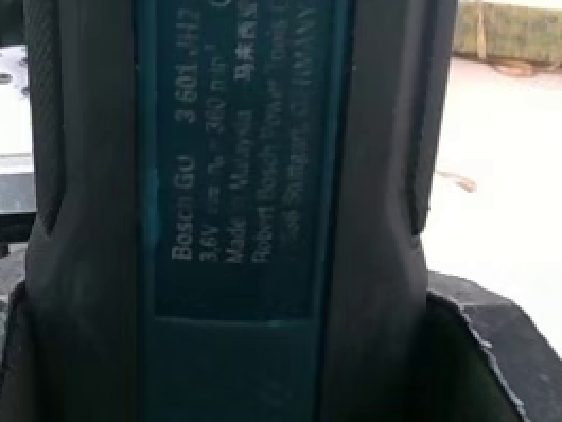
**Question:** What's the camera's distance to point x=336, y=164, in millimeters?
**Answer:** 64

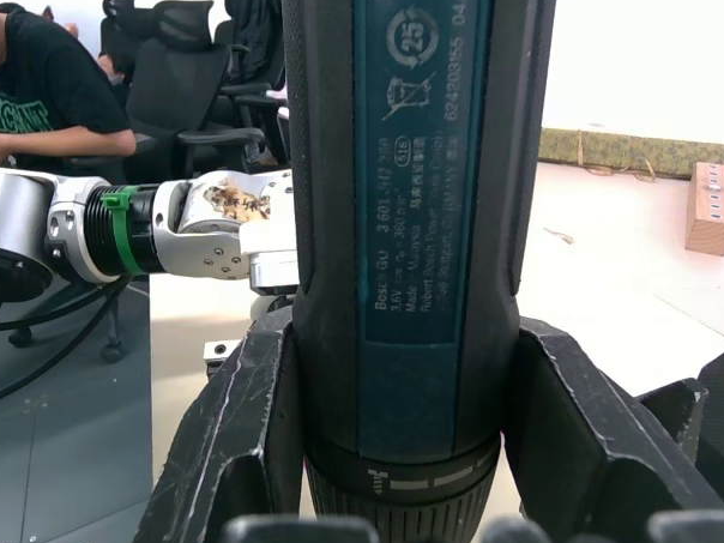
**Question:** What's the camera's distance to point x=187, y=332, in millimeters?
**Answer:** 359

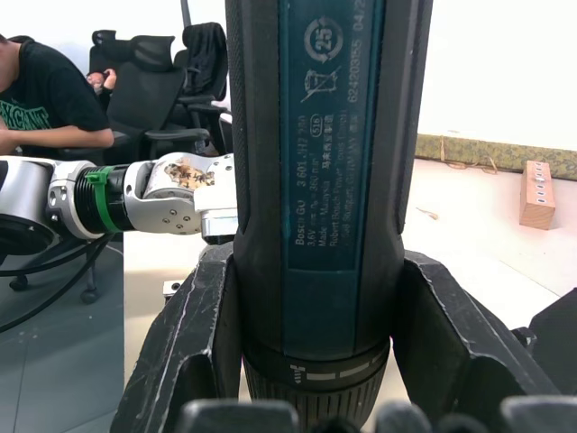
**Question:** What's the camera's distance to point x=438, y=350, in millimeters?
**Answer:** 63

